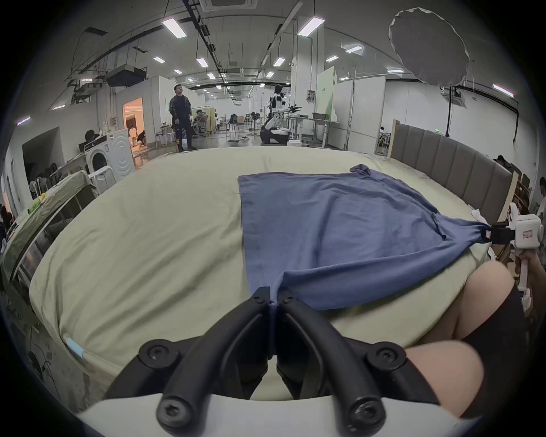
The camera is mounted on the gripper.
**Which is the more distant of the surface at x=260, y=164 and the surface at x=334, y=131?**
The surface at x=334, y=131

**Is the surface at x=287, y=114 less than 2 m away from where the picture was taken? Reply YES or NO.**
NO

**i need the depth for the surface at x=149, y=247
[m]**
0.231 m

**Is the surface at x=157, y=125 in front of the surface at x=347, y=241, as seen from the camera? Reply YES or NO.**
NO

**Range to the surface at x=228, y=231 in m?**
0.276 m

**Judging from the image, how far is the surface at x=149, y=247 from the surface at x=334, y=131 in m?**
4.568 m

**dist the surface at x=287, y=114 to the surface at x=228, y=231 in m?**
4.179 m

